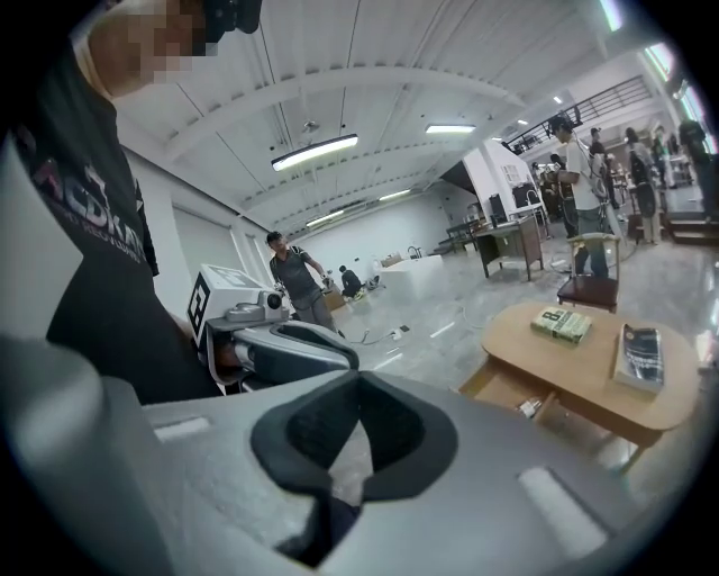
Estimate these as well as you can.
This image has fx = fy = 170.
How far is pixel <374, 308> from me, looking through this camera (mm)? 3440 millimetres
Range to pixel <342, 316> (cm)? 382.7 centimetres
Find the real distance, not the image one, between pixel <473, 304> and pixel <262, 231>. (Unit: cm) 476.8 centimetres
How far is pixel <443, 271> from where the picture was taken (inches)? 114.8 inches
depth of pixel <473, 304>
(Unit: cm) 191.5 centimetres
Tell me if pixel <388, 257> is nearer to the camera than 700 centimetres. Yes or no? yes
